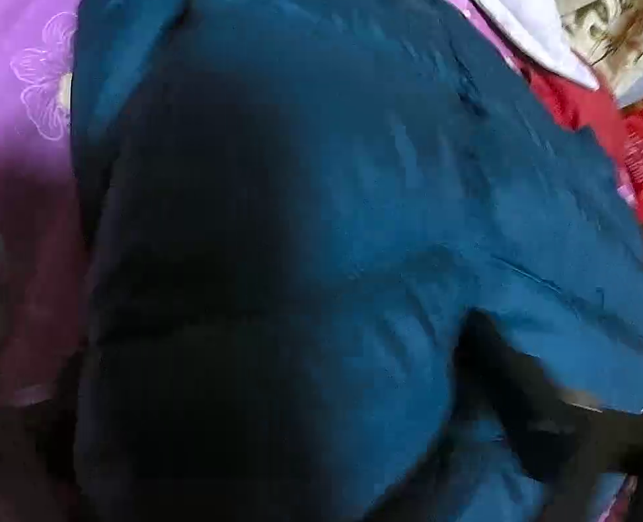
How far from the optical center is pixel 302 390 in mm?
68

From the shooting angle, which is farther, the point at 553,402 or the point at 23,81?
the point at 23,81

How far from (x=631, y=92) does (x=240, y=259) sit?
58.45 inches

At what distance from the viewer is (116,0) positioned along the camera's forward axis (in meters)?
0.096

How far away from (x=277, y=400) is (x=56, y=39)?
0.139 m

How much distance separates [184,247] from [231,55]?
0.049 meters

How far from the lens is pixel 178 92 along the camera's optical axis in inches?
3.36

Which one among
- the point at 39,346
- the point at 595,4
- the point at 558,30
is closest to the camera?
the point at 39,346

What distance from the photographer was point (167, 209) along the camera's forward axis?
79 mm

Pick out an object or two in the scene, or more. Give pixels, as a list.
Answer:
- teal puffer jacket [343, 120]

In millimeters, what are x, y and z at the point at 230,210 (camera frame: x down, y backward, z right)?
(-10, -80, -18)

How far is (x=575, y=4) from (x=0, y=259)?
1.005 meters

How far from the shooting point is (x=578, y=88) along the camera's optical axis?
17.35 inches

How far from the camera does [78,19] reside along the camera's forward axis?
0.105m

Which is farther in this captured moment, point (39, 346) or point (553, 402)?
point (39, 346)

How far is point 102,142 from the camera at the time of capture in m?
0.098

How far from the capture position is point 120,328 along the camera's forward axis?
0.237ft

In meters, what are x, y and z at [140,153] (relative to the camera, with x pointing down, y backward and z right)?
(-0.024, -0.084, -0.041)
